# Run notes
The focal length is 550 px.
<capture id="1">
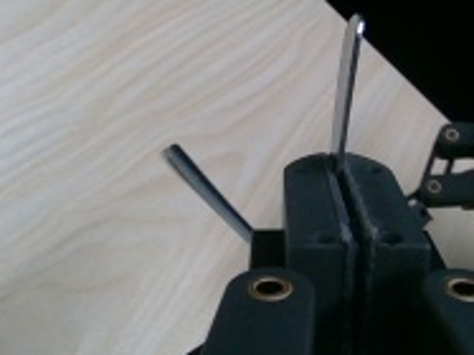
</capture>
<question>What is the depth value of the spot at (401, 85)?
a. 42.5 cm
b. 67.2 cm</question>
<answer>a</answer>
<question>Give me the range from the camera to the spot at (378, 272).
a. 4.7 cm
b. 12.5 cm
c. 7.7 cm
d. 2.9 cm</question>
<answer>c</answer>
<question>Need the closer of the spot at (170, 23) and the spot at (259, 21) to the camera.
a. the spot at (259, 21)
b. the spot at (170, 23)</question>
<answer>b</answer>
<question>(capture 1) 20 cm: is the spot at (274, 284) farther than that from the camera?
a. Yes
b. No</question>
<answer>b</answer>
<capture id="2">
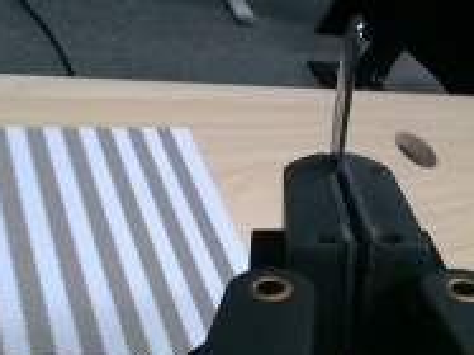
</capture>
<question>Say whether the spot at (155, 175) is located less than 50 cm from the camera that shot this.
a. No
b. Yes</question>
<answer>b</answer>
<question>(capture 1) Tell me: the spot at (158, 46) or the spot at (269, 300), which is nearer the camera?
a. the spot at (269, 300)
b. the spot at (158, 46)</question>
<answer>a</answer>
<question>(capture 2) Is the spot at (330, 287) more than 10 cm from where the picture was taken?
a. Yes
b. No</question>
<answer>b</answer>
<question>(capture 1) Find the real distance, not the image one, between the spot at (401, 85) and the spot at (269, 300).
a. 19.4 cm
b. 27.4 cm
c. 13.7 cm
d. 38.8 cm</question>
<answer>d</answer>
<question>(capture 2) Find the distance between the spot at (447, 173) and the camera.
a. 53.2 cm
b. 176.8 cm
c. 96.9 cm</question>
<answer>a</answer>
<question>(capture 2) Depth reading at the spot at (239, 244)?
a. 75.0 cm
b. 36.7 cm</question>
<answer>b</answer>
